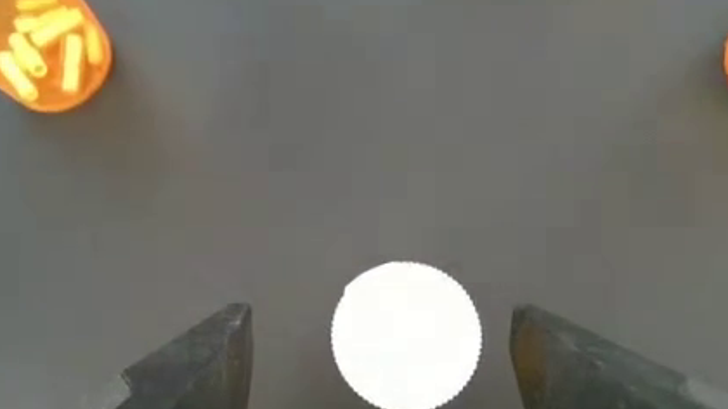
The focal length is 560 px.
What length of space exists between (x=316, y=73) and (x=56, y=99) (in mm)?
85

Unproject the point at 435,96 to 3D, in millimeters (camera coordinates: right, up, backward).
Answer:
(23, 34, -185)

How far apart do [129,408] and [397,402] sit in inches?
1.96

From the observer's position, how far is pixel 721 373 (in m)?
0.16

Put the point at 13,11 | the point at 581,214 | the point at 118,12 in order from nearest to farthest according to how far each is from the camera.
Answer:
the point at 13,11
the point at 581,214
the point at 118,12

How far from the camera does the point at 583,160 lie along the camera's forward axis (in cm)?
17.6

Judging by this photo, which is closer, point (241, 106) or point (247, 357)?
point (247, 357)

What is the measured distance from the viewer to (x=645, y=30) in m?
0.19

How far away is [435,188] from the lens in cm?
17.5

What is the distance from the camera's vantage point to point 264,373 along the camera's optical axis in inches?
6.25

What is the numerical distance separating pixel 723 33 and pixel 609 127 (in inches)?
1.96

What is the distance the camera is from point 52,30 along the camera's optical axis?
0.525 ft

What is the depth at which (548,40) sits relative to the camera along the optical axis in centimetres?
18.9

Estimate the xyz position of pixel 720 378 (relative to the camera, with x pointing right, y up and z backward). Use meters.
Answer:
(0.097, -0.048, -0.156)

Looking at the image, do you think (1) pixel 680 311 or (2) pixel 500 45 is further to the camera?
(2) pixel 500 45

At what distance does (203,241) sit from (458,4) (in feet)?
0.38

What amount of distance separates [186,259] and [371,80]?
0.08m

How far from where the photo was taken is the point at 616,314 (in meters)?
0.16

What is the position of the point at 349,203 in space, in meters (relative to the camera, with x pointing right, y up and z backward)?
(-0.005, 0.000, -0.174)

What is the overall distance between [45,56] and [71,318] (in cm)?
7.9

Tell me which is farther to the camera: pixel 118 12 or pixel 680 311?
pixel 118 12

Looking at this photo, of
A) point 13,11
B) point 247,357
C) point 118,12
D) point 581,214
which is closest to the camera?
point 247,357

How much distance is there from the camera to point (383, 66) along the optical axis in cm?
18.8
